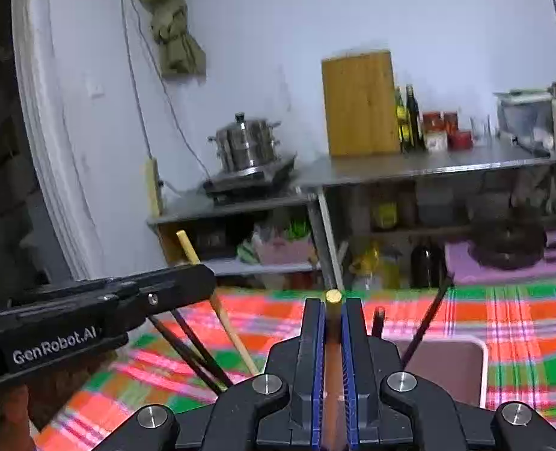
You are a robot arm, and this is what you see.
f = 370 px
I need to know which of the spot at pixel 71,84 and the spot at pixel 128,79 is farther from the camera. The spot at pixel 128,79, by depth.
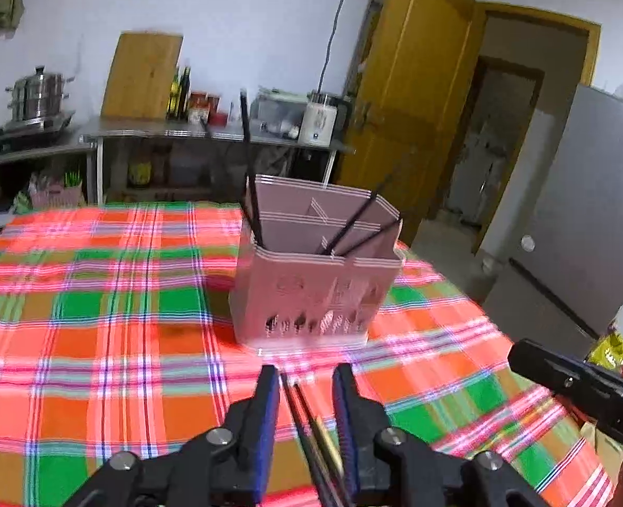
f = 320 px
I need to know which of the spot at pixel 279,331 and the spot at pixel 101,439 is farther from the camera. The spot at pixel 279,331, by depth.
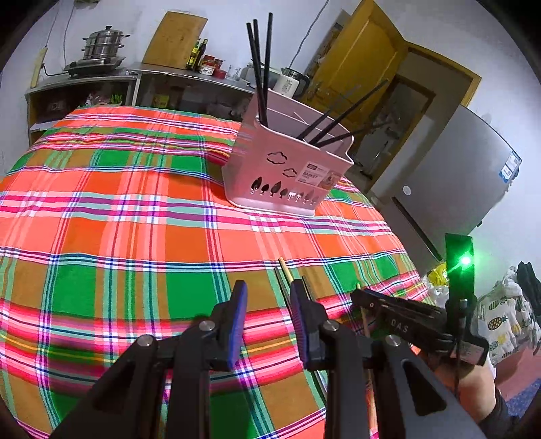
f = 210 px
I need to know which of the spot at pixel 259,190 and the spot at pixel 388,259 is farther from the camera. The spot at pixel 388,259, by depth.
